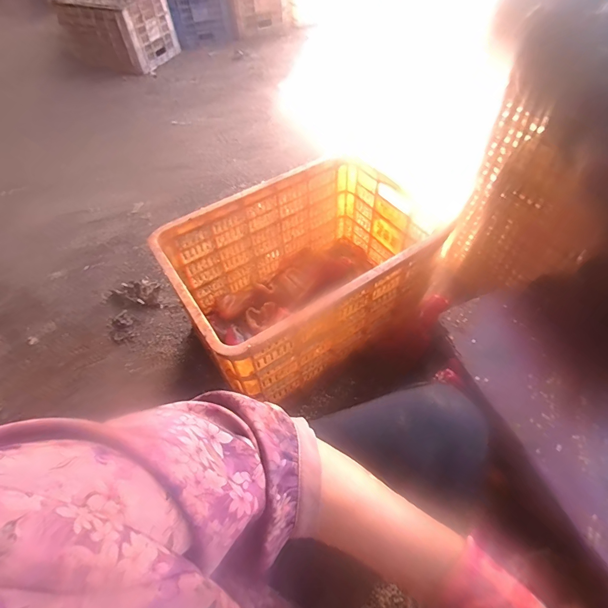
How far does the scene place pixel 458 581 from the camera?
0.28 metres

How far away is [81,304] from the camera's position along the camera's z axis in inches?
39.72

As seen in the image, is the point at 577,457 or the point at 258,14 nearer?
the point at 577,457

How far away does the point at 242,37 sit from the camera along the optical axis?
2121mm

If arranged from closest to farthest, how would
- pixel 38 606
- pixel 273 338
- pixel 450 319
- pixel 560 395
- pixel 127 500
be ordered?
pixel 38 606, pixel 127 500, pixel 560 395, pixel 450 319, pixel 273 338

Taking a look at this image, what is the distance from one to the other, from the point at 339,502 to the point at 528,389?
0.959 feet

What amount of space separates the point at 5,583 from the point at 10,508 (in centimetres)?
2.2

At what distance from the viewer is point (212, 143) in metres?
1.46

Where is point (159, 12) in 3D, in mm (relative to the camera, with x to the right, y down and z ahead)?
(-695, -1407, 1808)

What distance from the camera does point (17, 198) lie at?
4.230 feet

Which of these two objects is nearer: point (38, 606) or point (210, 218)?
point (38, 606)

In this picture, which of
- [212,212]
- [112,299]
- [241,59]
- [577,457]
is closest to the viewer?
[577,457]

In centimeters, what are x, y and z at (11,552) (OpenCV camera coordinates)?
(-9.5, 8.1, 12.2)

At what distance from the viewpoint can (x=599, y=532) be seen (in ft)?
1.23

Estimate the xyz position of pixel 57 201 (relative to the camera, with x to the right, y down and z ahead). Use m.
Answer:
(-0.821, -0.342, 1.248)

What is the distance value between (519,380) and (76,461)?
0.47 metres

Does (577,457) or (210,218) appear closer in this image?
(577,457)

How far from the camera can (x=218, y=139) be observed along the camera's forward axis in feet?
4.86

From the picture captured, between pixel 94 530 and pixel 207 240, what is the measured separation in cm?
73.0

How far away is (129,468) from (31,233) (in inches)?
50.40

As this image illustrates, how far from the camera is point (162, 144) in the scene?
57.54 inches

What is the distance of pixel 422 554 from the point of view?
0.957 ft
